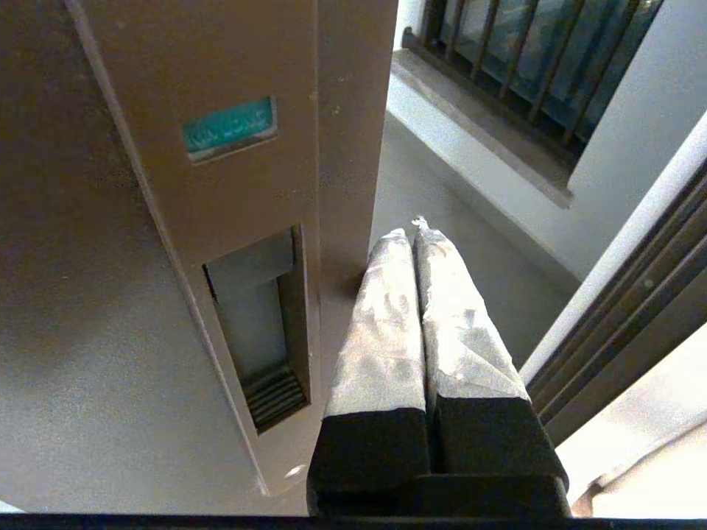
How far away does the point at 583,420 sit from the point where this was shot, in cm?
87.2 centimeters
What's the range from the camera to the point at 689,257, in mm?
565 millimeters
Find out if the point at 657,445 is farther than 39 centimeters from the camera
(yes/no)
yes
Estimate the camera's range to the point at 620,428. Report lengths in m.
0.813 meters
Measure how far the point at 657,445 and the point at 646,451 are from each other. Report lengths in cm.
2.5 centimeters
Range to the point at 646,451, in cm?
81.0 centimeters
